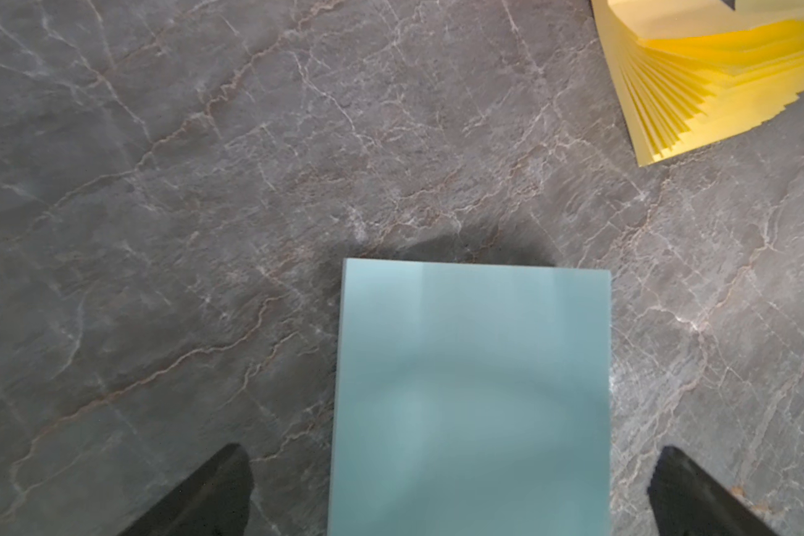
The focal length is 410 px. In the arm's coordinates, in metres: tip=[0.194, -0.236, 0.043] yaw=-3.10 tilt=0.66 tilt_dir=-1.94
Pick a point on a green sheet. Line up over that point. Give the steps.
Green sheet: at (470, 430)
Spot straight below the gripper: (426, 444)
Error right in the picture ≈ 0.011 m
Error up in the picture ≈ 0.004 m
Picture right, in the arm's axes = (cos(yaw), sin(yaw)) = (cos(-3.10), sin(-3.10)) = (-0.999, -0.042)
Picture up, in the arm's axes = (-sin(yaw), cos(yaw)) = (0.042, -0.999)
Move = error right × picture right + error up × picture up = 0.011 × (-0.999, -0.042) + 0.004 × (0.042, -0.999) = (-0.011, -0.004) m
Goal = tip + move = (0.194, -0.236) + (-0.011, -0.004) = (0.183, -0.240) m
Distance to move = √((-0.011)² + (-0.004)²) = 0.012 m
Lined up already (within 0.02 m)? 0.012 < 0.02, so yes
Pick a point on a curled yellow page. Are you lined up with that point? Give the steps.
Curled yellow page: at (709, 67)
Spot straight below the gripper: (426, 444)
Error right in the picture ≈ 0.089 m
Error up in the picture ≈ 0.105 m
Picture right, in the arm's axes = (cos(yaw), sin(yaw)) = (cos(-3.10), sin(-3.10)) = (-0.999, -0.042)
Picture up, in the arm's axes = (-sin(yaw), cos(yaw)) = (0.042, -0.999)
Move = error right × picture right + error up × picture up = 0.089 × (-0.999, -0.042) + 0.105 × (0.042, -0.999) = (-0.085, -0.109) m
Goal = tip + move = (0.194, -0.236) + (-0.085, -0.109) = (0.109, -0.345) m
Distance to move = √((-0.085)² + (-0.109)²) = 0.138 m
Lined up (within 0.02 m)? 0.138 ≥ 0.02, so no
